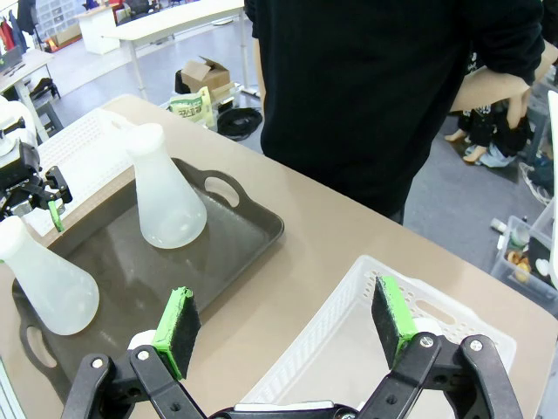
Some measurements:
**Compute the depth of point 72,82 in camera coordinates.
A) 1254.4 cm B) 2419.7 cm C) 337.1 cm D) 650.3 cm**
C

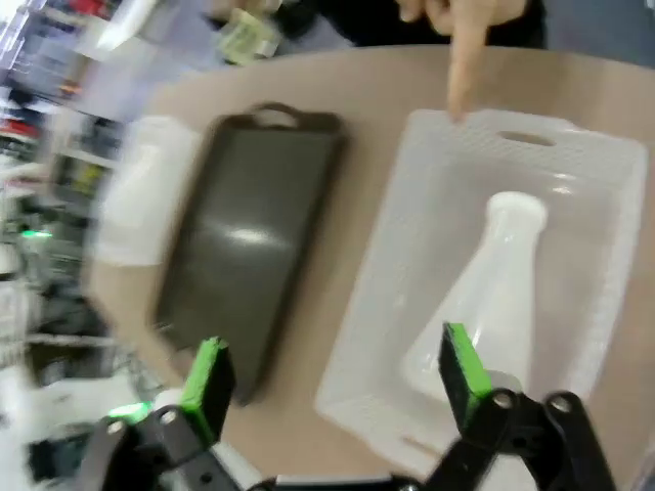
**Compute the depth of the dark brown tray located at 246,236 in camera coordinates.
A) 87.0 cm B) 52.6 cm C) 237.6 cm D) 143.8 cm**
B

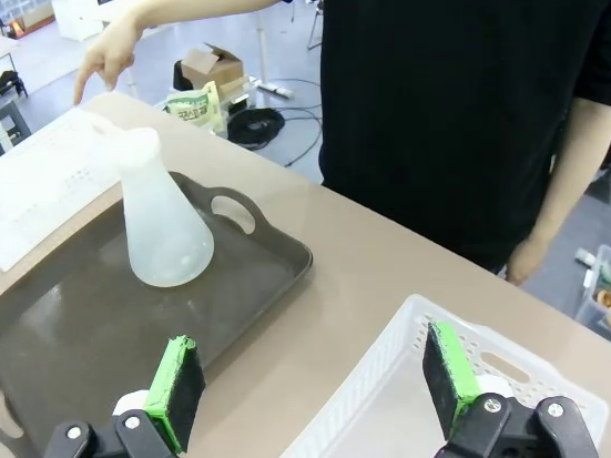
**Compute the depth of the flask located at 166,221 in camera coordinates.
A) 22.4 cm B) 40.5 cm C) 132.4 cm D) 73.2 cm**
B

